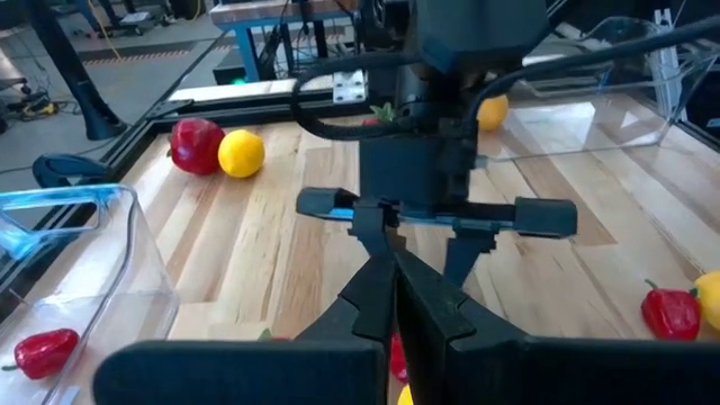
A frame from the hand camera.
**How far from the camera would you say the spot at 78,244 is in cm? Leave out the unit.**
37.3

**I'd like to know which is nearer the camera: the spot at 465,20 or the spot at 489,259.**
spot at 465,20

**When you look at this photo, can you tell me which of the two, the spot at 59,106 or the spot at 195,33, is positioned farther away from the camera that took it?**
spot at 195,33

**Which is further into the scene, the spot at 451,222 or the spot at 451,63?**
spot at 451,222

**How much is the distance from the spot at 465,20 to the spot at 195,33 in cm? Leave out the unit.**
510.2

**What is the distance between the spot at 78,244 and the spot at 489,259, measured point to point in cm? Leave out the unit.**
40.9

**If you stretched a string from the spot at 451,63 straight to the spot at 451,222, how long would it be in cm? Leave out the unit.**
9.1

